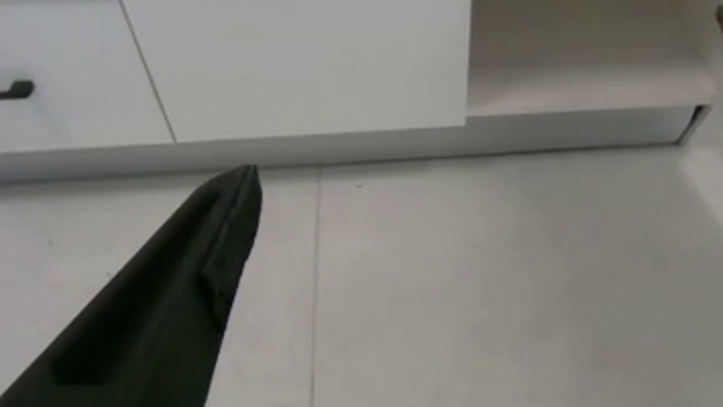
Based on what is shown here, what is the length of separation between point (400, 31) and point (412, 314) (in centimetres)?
34.9

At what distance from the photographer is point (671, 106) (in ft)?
3.05

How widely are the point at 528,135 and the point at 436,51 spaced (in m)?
0.24

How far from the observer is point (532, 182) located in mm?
983

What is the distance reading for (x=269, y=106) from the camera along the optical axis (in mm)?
898

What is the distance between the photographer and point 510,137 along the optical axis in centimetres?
100.5

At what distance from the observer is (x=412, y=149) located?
102.1 centimetres

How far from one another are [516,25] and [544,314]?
1.559 feet

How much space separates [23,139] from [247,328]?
376 millimetres

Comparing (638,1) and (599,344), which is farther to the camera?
(638,1)

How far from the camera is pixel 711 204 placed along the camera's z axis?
929mm

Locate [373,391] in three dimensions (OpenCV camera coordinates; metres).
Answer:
(0.017, 0.219, 0.784)

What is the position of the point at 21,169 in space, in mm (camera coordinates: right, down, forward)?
(-468, -46, 1035)

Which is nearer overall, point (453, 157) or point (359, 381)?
point (359, 381)

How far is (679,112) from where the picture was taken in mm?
974

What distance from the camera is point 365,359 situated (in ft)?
2.67

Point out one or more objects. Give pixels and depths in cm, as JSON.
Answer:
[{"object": "floor", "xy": [493, 318], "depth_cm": 83.3}]
